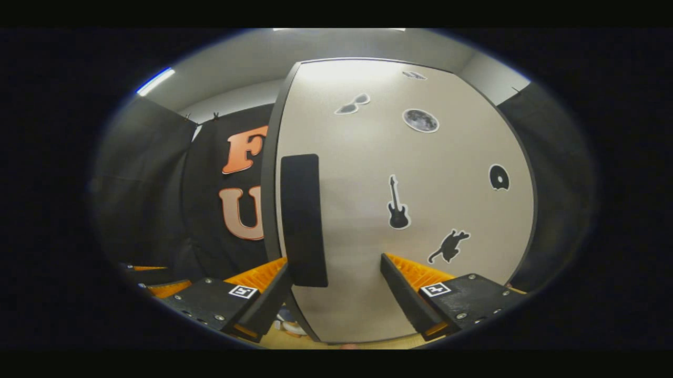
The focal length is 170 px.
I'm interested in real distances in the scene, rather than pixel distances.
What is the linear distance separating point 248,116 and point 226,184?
21.15 inches

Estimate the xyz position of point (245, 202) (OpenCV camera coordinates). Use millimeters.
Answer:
(-435, 52, 702)

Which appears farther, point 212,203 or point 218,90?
point 218,90

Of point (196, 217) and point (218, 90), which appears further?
point (218, 90)

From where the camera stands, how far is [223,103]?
3.279 feet

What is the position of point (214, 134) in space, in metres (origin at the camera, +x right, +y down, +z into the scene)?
(-0.804, -0.440, 0.802)

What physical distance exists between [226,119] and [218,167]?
1.468 feet

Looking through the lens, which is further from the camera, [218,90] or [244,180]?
[218,90]

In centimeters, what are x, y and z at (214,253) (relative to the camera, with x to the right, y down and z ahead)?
(-60.7, 33.7, 60.5)

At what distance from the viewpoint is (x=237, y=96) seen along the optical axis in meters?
1.060

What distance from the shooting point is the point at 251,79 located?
1.127 metres

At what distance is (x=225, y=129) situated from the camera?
81.9 centimetres

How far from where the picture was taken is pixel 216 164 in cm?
70.9

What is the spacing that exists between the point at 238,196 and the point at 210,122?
74.5cm

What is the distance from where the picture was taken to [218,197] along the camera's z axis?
2.215 feet

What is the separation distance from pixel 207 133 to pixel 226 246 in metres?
0.855

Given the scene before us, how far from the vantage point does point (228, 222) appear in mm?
659

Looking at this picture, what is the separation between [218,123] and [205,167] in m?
0.420

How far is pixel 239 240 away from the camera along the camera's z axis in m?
0.661

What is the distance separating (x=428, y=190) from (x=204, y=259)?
95.6cm

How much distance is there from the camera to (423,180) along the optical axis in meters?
0.168

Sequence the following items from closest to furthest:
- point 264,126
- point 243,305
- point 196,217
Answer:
point 243,305
point 196,217
point 264,126

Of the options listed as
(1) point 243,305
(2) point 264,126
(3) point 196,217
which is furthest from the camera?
(2) point 264,126
